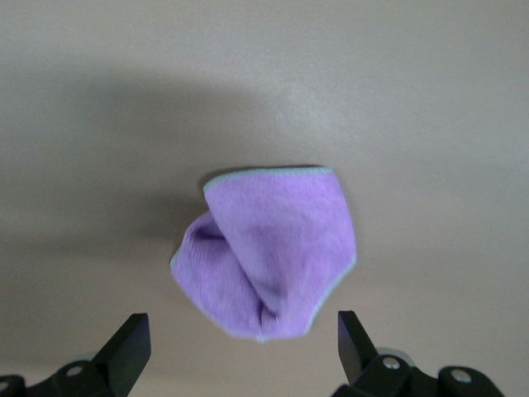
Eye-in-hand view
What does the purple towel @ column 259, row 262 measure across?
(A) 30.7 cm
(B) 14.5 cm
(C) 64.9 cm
B
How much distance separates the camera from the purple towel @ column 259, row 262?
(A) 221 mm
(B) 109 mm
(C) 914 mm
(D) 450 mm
A
